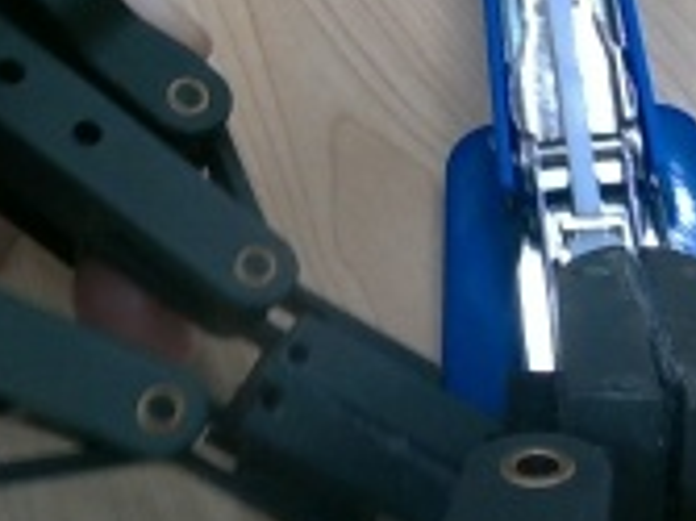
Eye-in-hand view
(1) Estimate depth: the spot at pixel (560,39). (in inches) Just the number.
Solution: 5.8
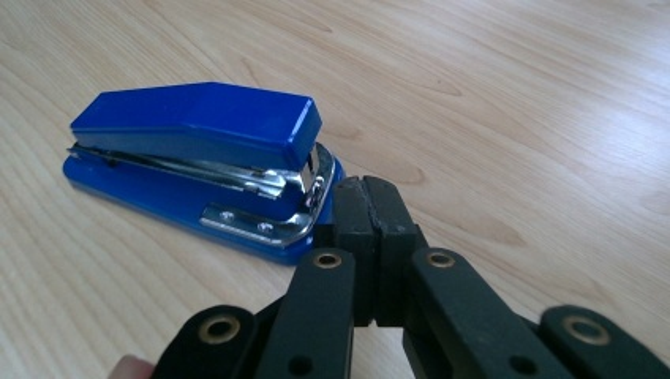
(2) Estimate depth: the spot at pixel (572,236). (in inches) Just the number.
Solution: 5.8
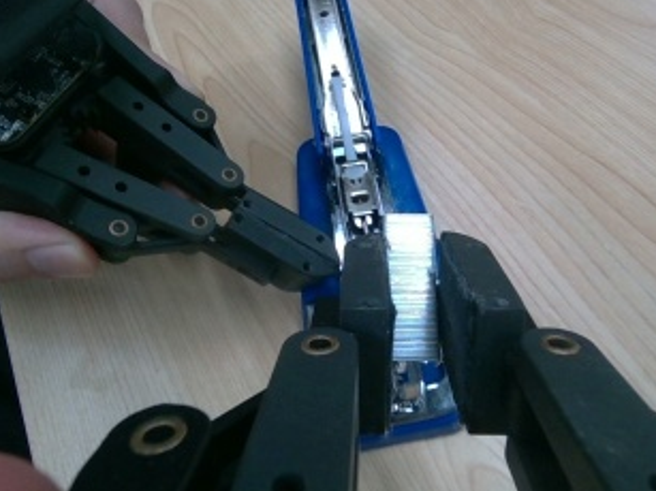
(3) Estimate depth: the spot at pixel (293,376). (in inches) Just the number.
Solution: 2.5
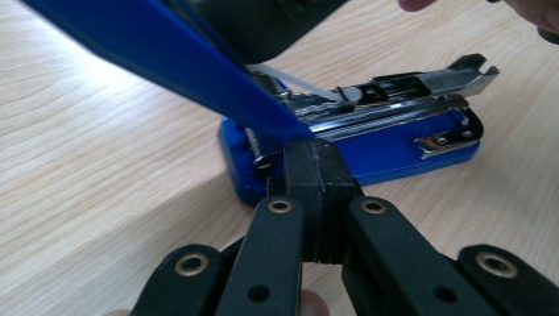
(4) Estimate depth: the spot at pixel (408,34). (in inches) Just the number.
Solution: 8.9
